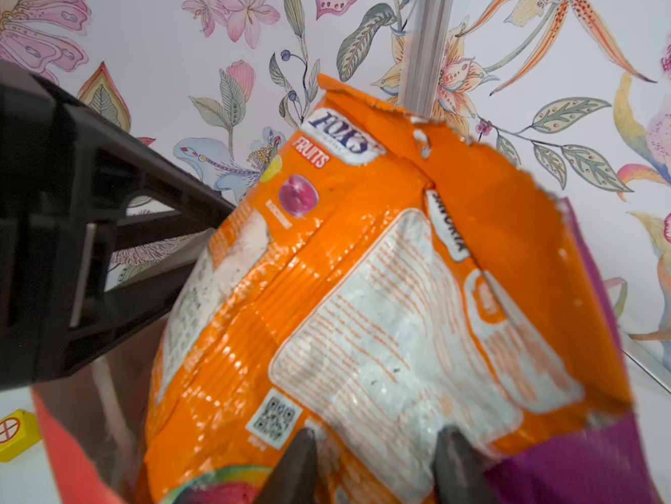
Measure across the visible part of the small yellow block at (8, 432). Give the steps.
True size ≈ 3.5 cm
Edge pixels: (0, 419), (22, 453)
Apparent size = √((22 − 0)² + (453 − 419)²) = 40 px
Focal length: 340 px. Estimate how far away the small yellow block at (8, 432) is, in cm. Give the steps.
Distance = focal length × true size / apparent size = 340 × 3.5 / 40 = 29.8 cm
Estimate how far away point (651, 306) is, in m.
0.417
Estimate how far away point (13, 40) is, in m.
0.263
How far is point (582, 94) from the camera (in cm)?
38.3
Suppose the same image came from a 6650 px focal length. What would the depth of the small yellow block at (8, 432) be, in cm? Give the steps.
Distance = focal length × true size / apparent size = 6650 × 3.5 / 40 = 581.9 cm
